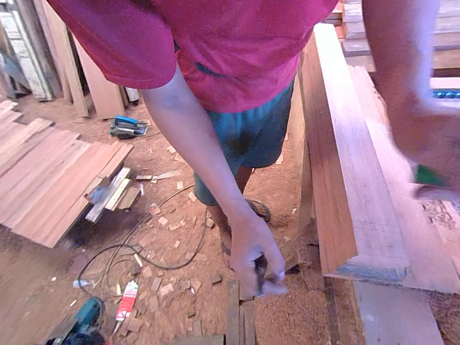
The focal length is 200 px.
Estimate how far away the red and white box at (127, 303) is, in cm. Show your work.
Endpoints: (133, 280), (119, 321)
Real size ≈ 20.4 cm
Size in pixels = √((133 − 119)² + (321 − 280)²) = 43 px
Depth = focal length × real size / size in pixels = 200 × 20.4 / 43 = 94.9 cm
